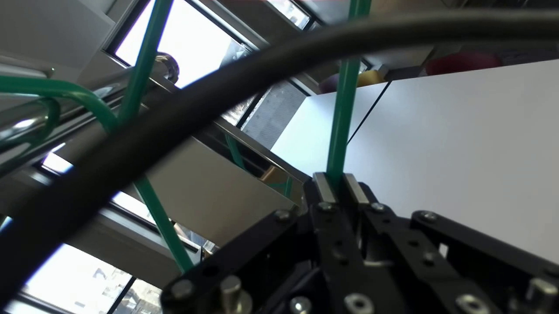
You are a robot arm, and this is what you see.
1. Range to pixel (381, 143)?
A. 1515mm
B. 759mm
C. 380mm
A.
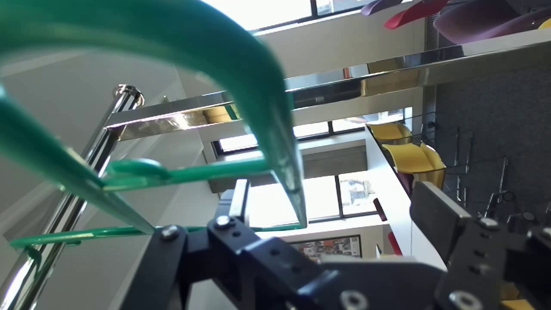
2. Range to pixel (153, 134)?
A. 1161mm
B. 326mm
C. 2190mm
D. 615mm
B.
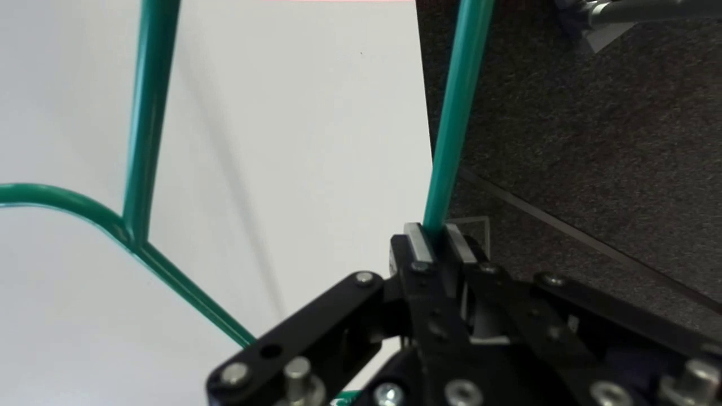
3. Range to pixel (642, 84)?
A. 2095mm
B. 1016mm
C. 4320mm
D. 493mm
B.
